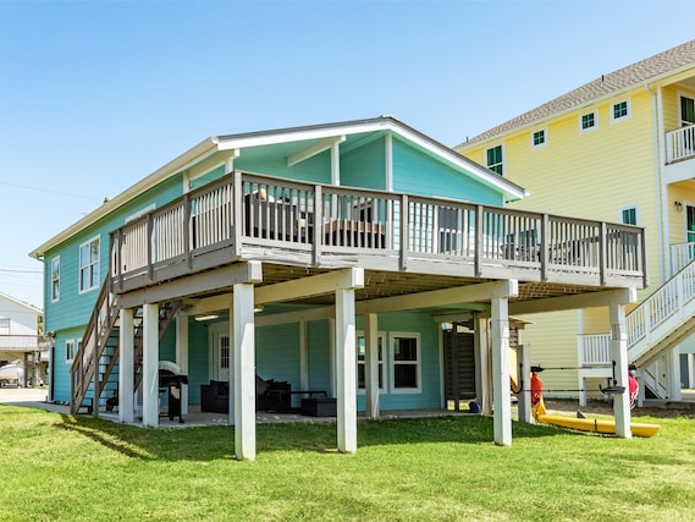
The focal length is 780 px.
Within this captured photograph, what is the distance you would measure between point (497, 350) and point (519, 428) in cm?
307

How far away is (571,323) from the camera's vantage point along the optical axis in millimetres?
25451

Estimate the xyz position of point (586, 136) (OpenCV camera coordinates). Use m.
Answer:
(7.67, -3.99, 25.18)

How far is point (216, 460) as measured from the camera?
1066 centimetres

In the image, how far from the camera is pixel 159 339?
15.3 m

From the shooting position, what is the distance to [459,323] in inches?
824

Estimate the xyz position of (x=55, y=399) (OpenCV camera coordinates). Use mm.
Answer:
(-9166, 4333, 24399)

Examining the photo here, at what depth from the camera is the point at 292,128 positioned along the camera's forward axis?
50.4 ft

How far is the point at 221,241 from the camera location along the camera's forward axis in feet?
36.7

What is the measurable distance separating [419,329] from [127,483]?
1203 cm

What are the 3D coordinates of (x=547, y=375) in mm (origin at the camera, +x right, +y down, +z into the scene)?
(6723, 3855, 26364)

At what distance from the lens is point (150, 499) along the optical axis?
27.2ft

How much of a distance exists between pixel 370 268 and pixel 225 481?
392 cm

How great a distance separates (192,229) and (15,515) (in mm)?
5869

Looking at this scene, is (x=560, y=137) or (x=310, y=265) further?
(x=560, y=137)

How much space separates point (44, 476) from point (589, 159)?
65.8ft

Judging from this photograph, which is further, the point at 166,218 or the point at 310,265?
the point at 166,218

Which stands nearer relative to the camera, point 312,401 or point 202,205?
point 202,205

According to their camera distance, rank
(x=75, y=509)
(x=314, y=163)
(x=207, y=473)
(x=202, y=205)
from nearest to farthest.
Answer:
(x=75, y=509) < (x=207, y=473) < (x=202, y=205) < (x=314, y=163)

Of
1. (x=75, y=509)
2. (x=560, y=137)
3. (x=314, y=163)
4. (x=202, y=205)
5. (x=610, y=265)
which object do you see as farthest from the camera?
(x=560, y=137)

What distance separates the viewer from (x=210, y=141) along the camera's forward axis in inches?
565

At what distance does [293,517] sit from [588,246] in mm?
8852

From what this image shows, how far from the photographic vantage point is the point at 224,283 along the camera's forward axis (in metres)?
11.5
